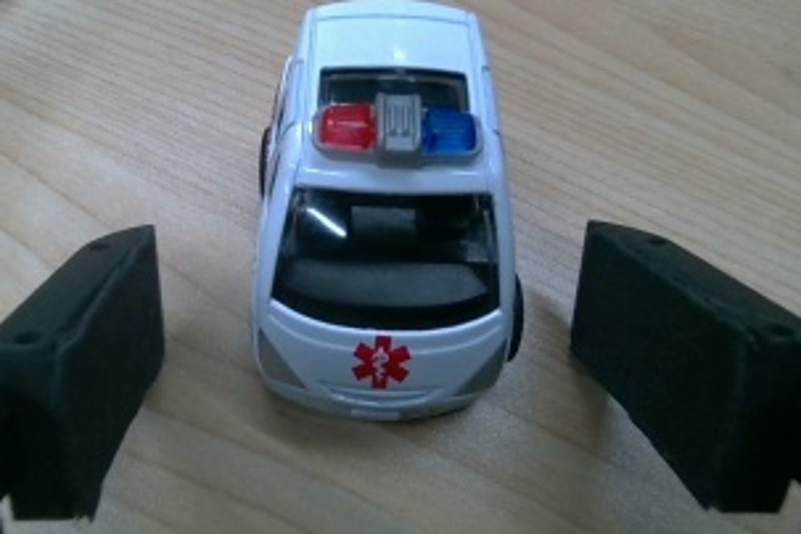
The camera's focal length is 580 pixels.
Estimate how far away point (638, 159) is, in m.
0.124
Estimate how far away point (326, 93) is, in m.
0.082
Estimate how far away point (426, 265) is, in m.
0.085
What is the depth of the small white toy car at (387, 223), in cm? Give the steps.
Real size ≈ 6.5 cm
Edge pixels: (387, 1), (387, 419)
Size in pixels = 419 - 1 = 418 px
Distance from the camera = focal length * real size / size in pixels = 580 * 6.5 / 418 = 9.0 cm
